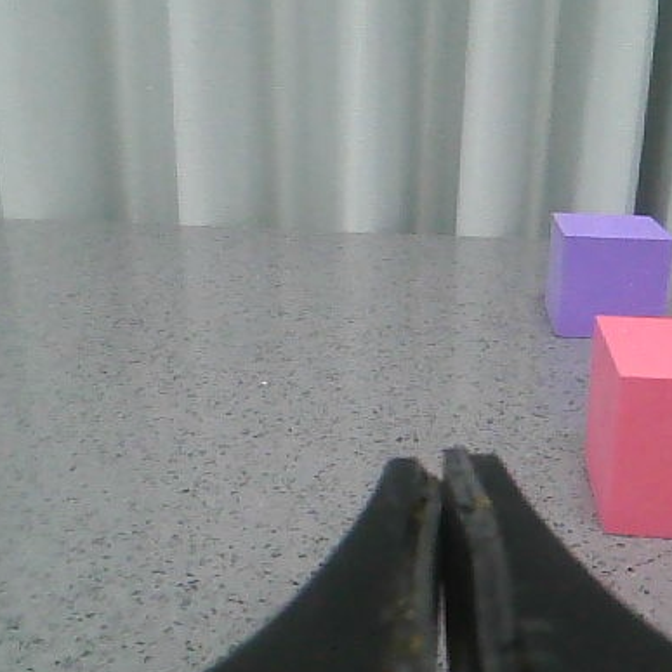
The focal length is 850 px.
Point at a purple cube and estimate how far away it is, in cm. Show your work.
Location: (608, 261)
Edges: (550, 273), (670, 278)
Size in the image = √((670 − 550)² + (278 − 273)²) = 120 px
True size ≈ 6.7 cm
Distance from the camera = focal length × true size / size in the image = 850 × 6.7 / 120 = 47.5 cm
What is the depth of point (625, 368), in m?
0.286
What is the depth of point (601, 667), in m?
0.068
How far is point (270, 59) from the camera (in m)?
0.692
